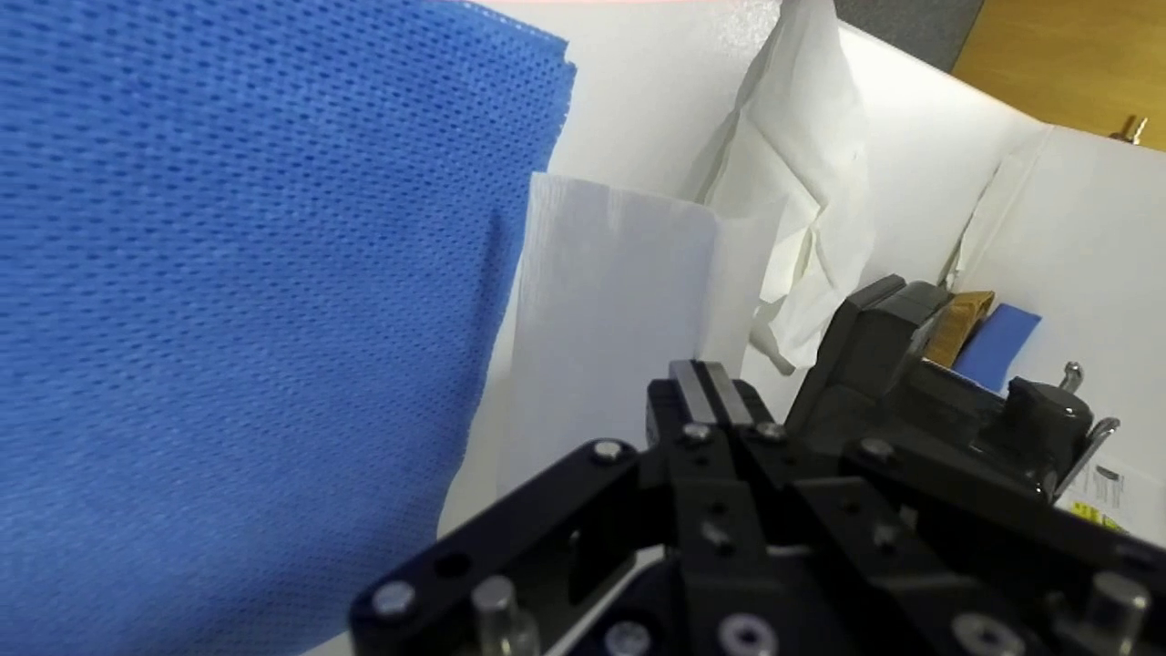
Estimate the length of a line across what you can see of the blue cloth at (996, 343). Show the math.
Physical size ≈ 9.5 cm
Edge pixels: (976, 332), (1016, 354)
Apparent size = √((1016 − 976)² + (354 − 332)²) = 46 px
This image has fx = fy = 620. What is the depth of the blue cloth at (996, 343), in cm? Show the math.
Depth = focal length × physical size ÷ apparent size = 620 × 9.5 ÷ 46 = 128.0 cm
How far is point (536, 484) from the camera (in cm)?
10.9
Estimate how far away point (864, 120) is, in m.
0.442
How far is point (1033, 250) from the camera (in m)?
1.288
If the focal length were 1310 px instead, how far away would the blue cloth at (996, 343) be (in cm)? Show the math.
Depth = focal length × physical size ÷ apparent size = 1310 × 9.5 ÷ 46 = 270.5 cm
